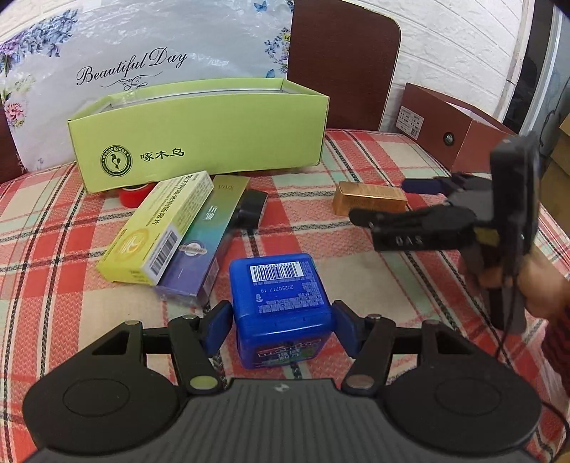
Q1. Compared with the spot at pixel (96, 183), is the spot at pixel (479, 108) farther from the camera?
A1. Yes.

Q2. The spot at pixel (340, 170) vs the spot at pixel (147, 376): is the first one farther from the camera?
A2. Yes.

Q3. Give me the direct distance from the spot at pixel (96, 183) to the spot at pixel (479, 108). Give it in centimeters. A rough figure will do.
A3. 88

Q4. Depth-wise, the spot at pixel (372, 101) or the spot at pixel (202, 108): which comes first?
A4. spot at pixel (202, 108)

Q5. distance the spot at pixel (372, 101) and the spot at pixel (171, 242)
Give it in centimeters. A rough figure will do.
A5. 44

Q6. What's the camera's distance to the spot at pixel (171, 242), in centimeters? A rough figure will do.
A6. 19

